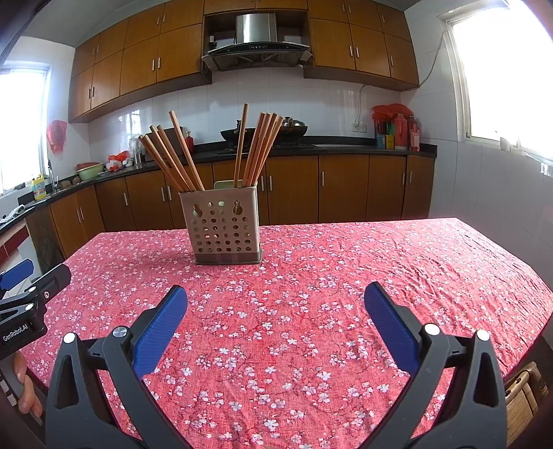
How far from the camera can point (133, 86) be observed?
126.1 cm

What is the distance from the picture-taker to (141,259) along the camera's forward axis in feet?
1.322

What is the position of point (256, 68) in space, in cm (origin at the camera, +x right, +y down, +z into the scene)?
(-19.0, -150.8, 165.0)

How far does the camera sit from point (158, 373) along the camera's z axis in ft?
0.555

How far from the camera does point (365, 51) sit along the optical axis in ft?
4.292

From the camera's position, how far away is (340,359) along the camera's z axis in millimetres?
195

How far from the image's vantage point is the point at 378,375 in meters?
0.165

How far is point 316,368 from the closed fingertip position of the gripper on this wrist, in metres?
0.137

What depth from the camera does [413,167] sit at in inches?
60.52

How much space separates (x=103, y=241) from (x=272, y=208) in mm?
1218

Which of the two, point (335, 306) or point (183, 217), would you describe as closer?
point (335, 306)

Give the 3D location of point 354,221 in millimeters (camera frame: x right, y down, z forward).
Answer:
(646, -27, 1687)

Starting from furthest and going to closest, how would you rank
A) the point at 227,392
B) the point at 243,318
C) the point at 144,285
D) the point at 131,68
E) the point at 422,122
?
the point at 422,122, the point at 131,68, the point at 144,285, the point at 243,318, the point at 227,392

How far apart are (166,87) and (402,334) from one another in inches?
85.92

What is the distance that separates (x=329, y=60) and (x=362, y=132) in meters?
0.859

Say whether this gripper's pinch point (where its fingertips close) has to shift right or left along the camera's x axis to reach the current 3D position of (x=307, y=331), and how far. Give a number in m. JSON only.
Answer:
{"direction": "right", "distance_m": 0.037}

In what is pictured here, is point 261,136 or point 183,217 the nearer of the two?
point 261,136

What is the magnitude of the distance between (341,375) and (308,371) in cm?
3.5

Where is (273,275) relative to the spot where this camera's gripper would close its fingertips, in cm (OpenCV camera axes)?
(-0.6, 5.0, 22.4)

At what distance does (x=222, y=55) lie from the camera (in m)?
1.240

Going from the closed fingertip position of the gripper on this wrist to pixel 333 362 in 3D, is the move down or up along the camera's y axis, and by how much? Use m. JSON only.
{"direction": "down", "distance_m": 0.115}

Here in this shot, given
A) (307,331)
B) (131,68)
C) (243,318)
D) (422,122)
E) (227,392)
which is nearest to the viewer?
(227,392)

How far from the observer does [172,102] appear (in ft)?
5.548

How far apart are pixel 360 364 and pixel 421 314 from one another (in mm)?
125

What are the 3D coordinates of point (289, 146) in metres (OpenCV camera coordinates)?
(0.099, -0.590, 1.542)

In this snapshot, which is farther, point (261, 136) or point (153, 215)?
point (153, 215)

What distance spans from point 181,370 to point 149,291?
17.6 cm
